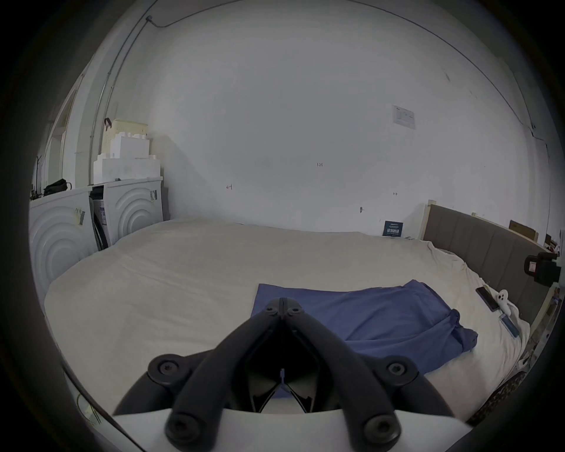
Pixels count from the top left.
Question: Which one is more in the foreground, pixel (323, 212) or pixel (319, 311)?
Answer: Pixel (319, 311).

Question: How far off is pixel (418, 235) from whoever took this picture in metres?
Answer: 1.106 metres or so.

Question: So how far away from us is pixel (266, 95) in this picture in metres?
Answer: Approximately 0.969 metres.

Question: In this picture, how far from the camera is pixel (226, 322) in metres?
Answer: The camera is 0.343 metres from pixel (226, 322).

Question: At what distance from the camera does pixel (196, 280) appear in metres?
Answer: That's 0.481 metres.

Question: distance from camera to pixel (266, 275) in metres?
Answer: Roughly 0.556 metres.

